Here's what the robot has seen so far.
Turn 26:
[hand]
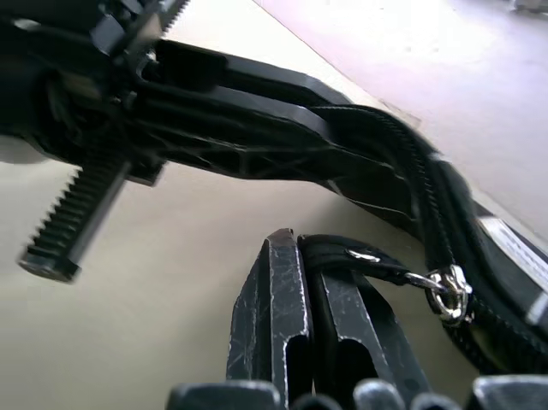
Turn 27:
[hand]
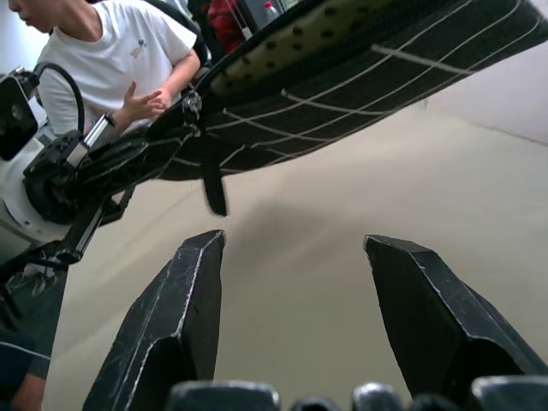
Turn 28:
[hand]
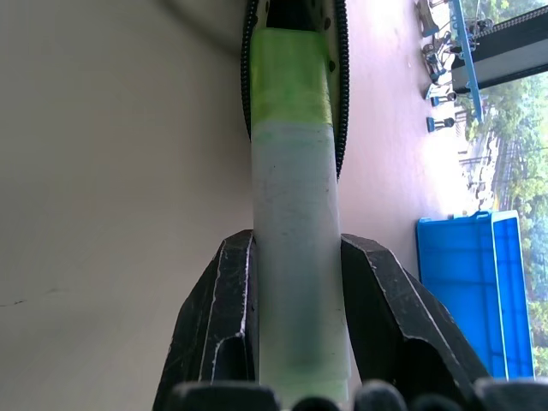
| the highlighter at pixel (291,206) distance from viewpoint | 91mm |
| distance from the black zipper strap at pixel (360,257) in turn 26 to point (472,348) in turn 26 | 27mm |
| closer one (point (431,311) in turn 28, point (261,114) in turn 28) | Point (431,311) in turn 28 |
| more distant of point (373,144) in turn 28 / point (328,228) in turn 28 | Point (373,144) in turn 28 |
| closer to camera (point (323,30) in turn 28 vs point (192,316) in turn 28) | Point (192,316) in turn 28 |
